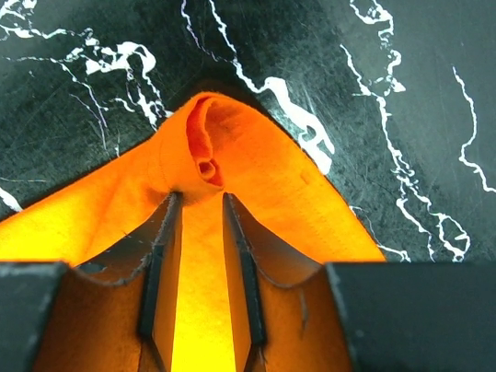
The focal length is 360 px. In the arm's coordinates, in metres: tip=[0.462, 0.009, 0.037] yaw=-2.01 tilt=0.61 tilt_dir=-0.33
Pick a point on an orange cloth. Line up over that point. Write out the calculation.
Orange cloth: at (216, 146)
Spot straight below the gripper: (203, 191)
Gap right in the image: about 0.006 m
Gap up in the image: about 0.018 m
Image right, in the arm's axes = (cos(yaw), sin(yaw)) = (cos(-2.01), sin(-2.01)) = (-0.425, -0.905)
Image up, in the arm's axes = (-sin(yaw), cos(yaw)) = (0.905, -0.425)
Move = gap right * image right + gap up * image up = 0.006 * (-0.425, -0.905) + 0.018 * (0.905, -0.425) = (0.014, -0.013) m
Goal = tip + move = (0.462, 0.009) + (0.014, -0.013) = (0.476, -0.004) m
Length of the move = sqrt(0.014^2 + (-0.013)^2) = 0.019 m
Lined up to begin with (within 0.02 m)? 0.019 < 0.02, so yes
